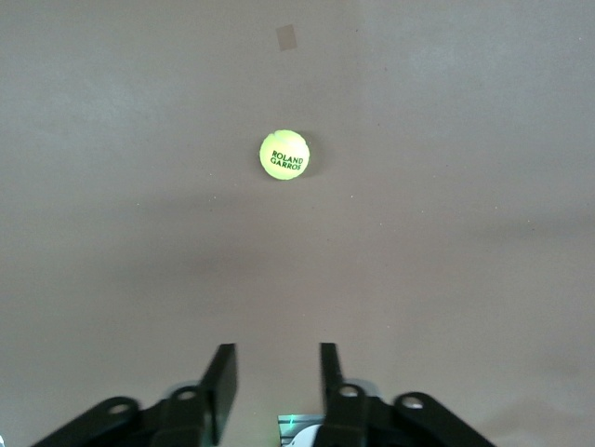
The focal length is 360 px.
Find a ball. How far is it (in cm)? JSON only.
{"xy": [284, 155], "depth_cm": 47.4}
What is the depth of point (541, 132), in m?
0.51
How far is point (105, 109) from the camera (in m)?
0.53
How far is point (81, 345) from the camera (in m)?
0.66
